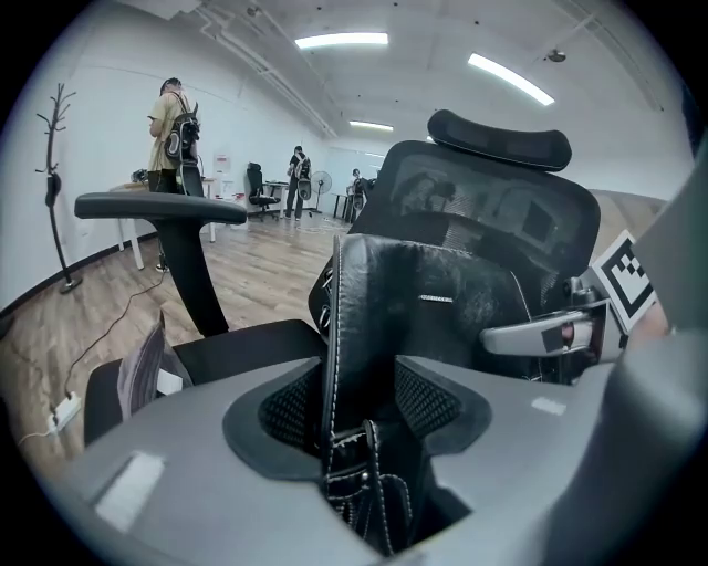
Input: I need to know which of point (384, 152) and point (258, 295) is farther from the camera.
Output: point (384, 152)
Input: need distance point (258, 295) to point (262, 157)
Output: 3.38 m
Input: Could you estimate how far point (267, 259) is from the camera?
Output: 1.54 m
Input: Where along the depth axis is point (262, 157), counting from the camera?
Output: 2.70 m
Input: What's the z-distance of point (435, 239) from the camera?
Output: 0.28 m
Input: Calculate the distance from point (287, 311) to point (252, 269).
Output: 0.65 m
